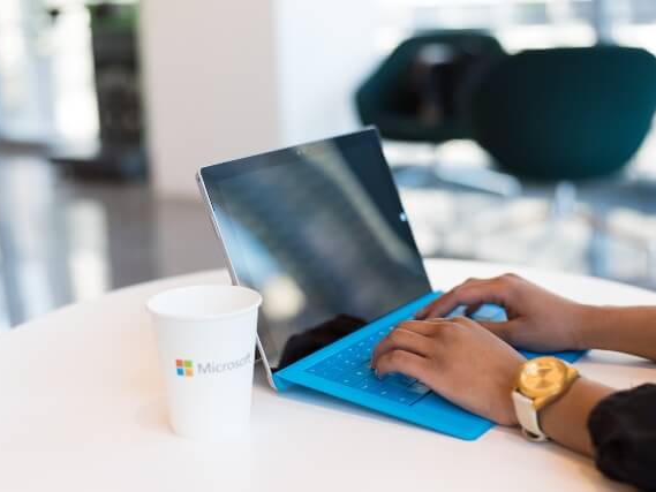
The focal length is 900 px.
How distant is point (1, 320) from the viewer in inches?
123

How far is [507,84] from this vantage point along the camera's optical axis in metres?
3.32

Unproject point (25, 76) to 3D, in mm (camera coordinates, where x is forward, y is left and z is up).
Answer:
(7079, 2392, 1342)

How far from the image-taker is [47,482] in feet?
2.29

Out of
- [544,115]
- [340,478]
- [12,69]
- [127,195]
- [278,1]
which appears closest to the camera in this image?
[340,478]

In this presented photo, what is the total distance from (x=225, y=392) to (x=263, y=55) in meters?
3.81

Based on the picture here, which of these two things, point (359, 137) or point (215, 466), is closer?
point (215, 466)

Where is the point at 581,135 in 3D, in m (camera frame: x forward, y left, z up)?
(3.25, -0.92, 0.40)

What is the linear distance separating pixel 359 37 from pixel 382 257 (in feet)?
12.9

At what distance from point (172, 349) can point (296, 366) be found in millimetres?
202

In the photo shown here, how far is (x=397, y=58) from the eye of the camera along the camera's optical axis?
4.70 m

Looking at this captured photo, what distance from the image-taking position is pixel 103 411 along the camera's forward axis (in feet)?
2.75

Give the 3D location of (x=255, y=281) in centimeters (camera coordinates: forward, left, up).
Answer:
(92, 7, -4)

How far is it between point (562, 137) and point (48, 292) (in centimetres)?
201

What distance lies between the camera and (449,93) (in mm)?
4683

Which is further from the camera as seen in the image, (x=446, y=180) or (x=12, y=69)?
(x=12, y=69)

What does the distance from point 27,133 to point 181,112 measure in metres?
2.85

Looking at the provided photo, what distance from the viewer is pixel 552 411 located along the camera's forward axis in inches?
29.2

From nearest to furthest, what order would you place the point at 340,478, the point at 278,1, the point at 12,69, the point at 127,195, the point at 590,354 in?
the point at 340,478 → the point at 590,354 → the point at 278,1 → the point at 127,195 → the point at 12,69

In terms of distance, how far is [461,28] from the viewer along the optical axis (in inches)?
192

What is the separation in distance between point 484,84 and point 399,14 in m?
2.13

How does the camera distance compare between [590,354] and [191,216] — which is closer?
[590,354]

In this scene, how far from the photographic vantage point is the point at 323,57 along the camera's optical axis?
4613 mm
